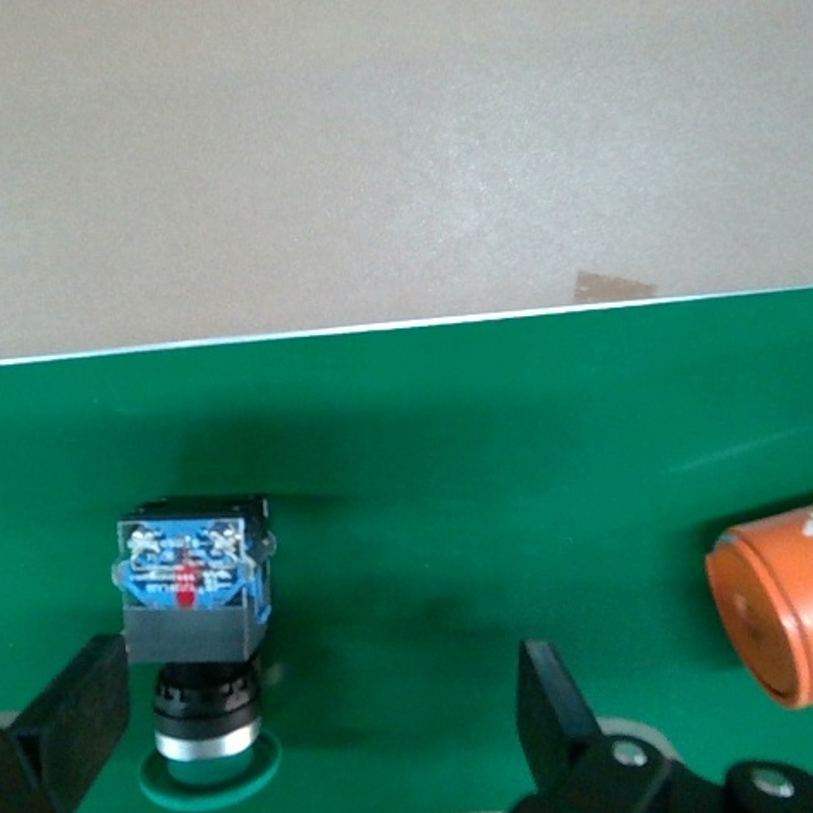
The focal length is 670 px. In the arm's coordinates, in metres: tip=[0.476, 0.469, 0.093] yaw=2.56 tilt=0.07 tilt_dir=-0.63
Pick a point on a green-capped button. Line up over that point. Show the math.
Green-capped button: at (198, 638)
Spot straight below the gripper: (342, 608)
Gap right in the image ~ -0.033 m
Gap up in the image ~ 0.003 m
Image right, in the arm's axes = (cos(yaw), sin(yaw)) = (cos(2.56), sin(2.56)) = (-0.836, 0.549)
Image up, in the arm's axes = (-sin(yaw), cos(yaw)) = (-0.549, -0.836)
Move = gap right * image right + gap up * image up = -0.033 * (-0.836, 0.549) + 0.003 * (-0.549, -0.836) = (0.026, -0.021) m
Target = tip + move = (0.476, 0.469) + (0.026, -0.021) = (0.502, 0.448) m
Distance to move = sqrt(0.026**2 + (-0.021)**2) = 0.033 m
Lined up before moving (within 0.02 m)? 0.033 >= 0.02, so no
